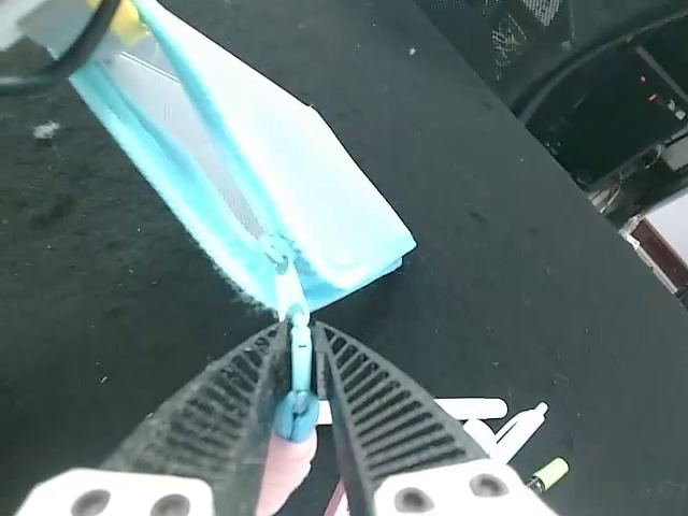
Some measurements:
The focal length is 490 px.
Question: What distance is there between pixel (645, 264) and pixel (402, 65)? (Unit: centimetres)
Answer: Around 27.2 cm.

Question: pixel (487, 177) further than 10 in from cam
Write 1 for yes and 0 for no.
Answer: 1

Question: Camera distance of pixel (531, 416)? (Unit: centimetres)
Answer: Around 31.8 cm.

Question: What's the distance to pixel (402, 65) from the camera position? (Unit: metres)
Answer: Around 0.404 m.

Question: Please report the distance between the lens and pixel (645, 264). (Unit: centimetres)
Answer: Around 42.6 cm.

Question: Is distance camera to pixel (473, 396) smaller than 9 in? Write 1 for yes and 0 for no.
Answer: 0

